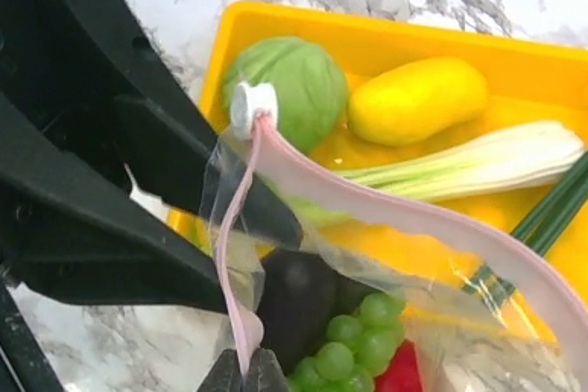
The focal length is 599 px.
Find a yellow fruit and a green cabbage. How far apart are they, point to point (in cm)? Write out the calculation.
Yellow fruit: at (415, 99), depth ≈ 47.6 cm
Green cabbage: at (294, 84), depth ≈ 44.6 cm
Gap in the image plane ≈ 9.8 cm
Depth gap = 47.6 - 44.6 = 3.0 cm
Straight-line distance = sqrt(gap in the image plane^2 + depth gap^2) = sqrt(9.8^2 + 3.0^2) = 10.2 cm
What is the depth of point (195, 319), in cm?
48.4
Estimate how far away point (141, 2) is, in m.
0.579
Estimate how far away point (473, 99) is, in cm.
48.8
